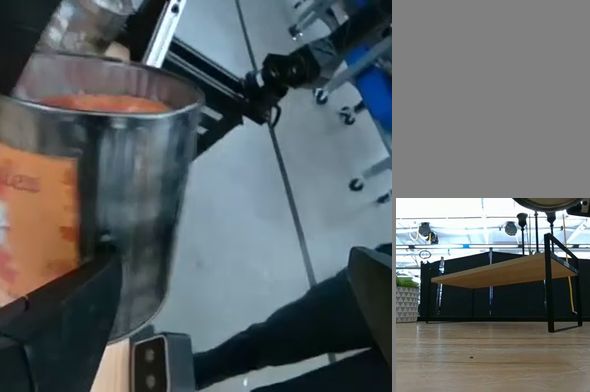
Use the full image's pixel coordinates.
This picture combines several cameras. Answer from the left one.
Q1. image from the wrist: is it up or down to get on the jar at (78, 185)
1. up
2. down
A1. 1

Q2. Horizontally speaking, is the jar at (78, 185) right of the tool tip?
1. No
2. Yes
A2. 1

